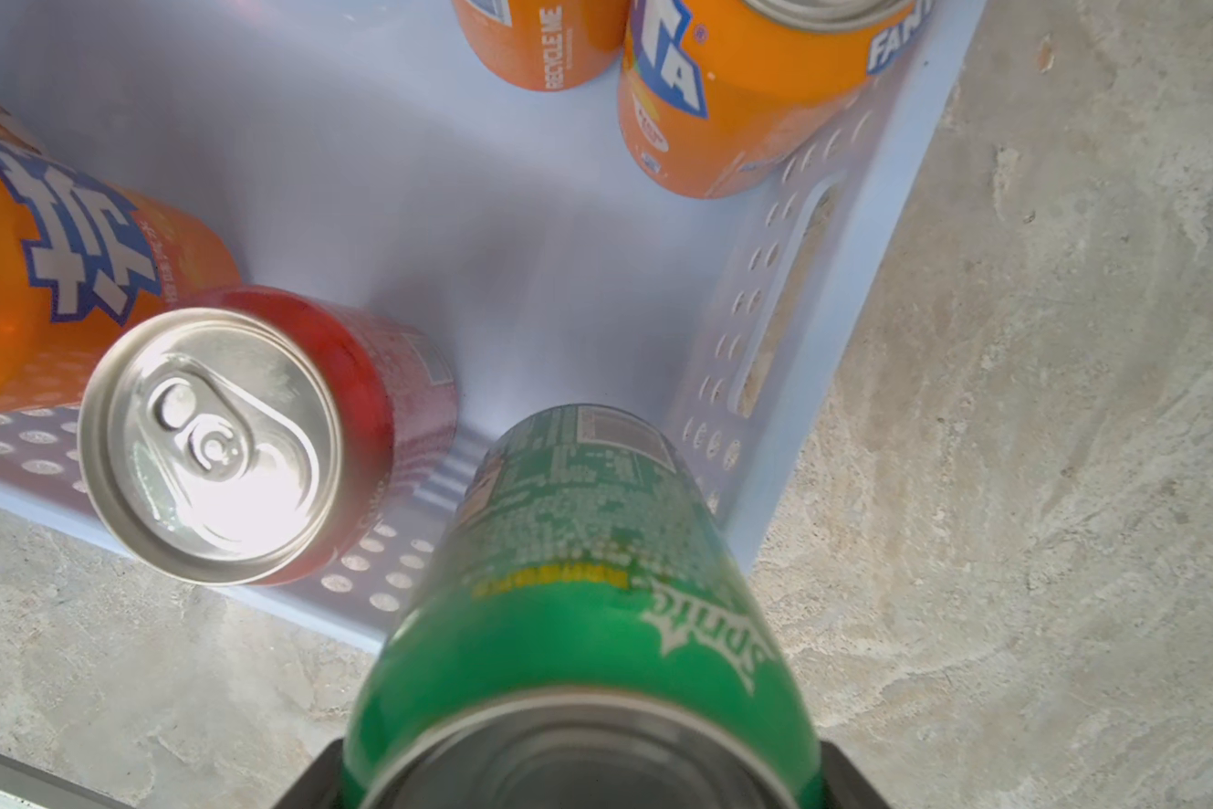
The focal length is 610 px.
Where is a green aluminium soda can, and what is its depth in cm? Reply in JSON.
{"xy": [581, 765], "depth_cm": 6.9}
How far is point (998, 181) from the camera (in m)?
0.23
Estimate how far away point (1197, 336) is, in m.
0.24
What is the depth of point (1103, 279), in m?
0.24
